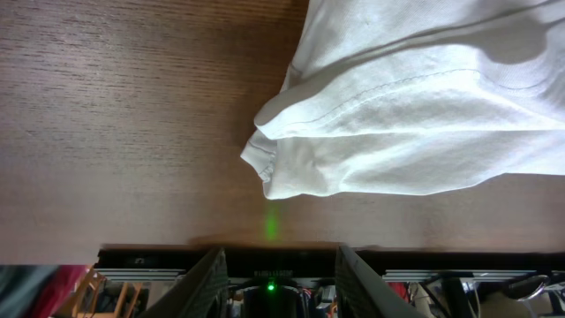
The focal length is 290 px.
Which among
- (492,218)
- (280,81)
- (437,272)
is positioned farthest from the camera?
(437,272)

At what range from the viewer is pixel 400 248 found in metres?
0.341

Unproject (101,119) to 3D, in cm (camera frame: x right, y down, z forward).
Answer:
(-10.0, -2.2, 15.7)

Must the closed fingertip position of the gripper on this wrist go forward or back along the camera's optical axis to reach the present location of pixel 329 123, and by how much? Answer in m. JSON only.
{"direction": "forward", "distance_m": 0.031}

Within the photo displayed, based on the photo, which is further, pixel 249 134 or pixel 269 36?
pixel 249 134

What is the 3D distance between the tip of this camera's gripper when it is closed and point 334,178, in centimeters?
7.1

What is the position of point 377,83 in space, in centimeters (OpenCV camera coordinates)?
(3.7, -3.0, 11.4)

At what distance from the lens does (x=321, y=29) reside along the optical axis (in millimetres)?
110

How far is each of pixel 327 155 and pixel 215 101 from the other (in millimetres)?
64

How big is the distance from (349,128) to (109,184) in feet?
0.599

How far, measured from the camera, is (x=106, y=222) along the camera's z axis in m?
0.265

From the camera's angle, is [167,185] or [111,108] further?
[167,185]

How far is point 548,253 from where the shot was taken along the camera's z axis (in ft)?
1.222

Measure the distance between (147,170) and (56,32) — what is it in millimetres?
102

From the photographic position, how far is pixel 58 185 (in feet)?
0.693

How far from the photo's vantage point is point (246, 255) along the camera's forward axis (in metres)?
0.335

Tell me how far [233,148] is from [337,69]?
0.090m

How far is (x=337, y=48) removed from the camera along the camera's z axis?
10.8 centimetres

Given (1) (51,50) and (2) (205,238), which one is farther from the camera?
(2) (205,238)

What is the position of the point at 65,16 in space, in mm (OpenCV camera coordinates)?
(-85, -56, 110)

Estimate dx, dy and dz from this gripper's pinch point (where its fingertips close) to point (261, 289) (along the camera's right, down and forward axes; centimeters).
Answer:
(-2.4, 11.2, 22.6)

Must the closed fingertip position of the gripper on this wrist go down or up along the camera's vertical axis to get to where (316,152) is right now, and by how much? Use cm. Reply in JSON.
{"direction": "up", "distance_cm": 3.7}

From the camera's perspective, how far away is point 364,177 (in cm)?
16.7

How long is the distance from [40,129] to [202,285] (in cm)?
16.0

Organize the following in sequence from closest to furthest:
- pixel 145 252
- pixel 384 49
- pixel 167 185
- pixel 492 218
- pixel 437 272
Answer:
1. pixel 384 49
2. pixel 167 185
3. pixel 492 218
4. pixel 145 252
5. pixel 437 272

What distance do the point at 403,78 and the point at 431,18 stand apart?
0.022 m

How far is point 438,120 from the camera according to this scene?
0.410 feet
